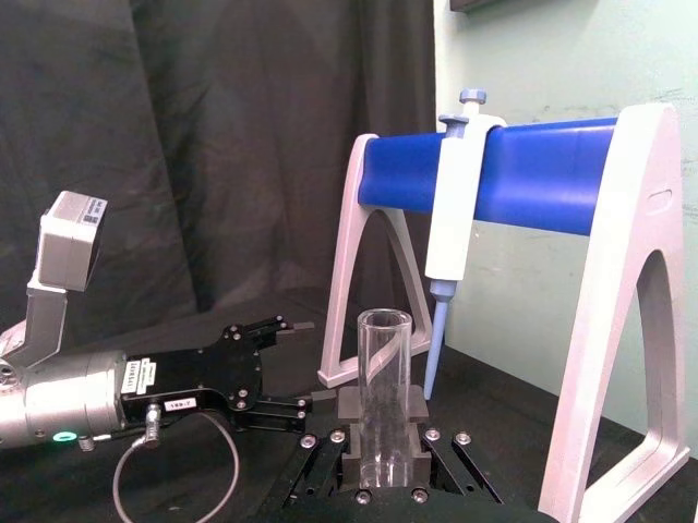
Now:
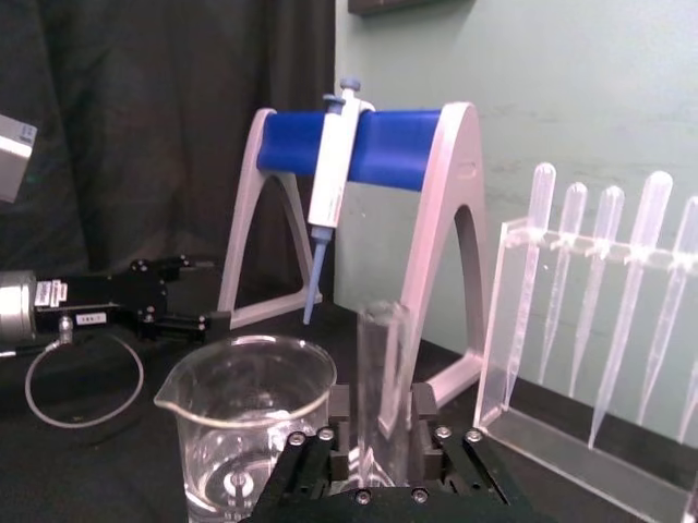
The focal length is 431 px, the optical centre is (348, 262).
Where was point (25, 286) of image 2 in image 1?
[111, 372]
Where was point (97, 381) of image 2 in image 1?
[197, 455]
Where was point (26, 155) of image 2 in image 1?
[91, 237]
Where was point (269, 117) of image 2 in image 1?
[371, 143]
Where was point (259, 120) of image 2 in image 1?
[359, 148]
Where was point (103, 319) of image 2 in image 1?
[192, 404]
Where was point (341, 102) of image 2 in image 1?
[463, 122]
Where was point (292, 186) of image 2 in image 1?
[399, 218]
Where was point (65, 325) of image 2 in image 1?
[153, 415]
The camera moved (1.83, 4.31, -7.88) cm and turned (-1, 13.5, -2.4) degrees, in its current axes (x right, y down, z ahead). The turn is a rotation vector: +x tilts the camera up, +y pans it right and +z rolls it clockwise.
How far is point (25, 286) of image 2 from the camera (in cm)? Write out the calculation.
In image 1: (111, 372)
Lens distortion: small
With the camera's turn undone = (111, 372) rotated by (1, -13.5, 2.4) degrees = (-48, 369)
Disparity in y = 369 - 286 = 83 px
Pixels from centre = 369 - 262 = 107 px
Depth = (focal length · move down - pixels from centre · move ahead) / disparity = (431 · 4.31 - 107 · (-7.88)) / 83 = (1857.61 - (-843.16)) / 83 = 2700.77 / 83 = 32.5 cm
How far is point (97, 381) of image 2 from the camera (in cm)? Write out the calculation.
In image 1: (197, 455)
Lens distortion: small
With the camera's turn undone = (197, 455) rotated by (1, -13.5, 2.4) degrees = (63, 460)
Disparity in y = 460 - 381 = 79 px
Pixels from centre = 460 - 262 = 198 px
Depth = (focal length · move down - pixels from centre · move ahead) / disparity = (431 · 4.31 - 198 · (-7.88)) / 79 = (1857.61 - (-1560.24)) / 79 = 3417.85 / 79 = 43.3 cm
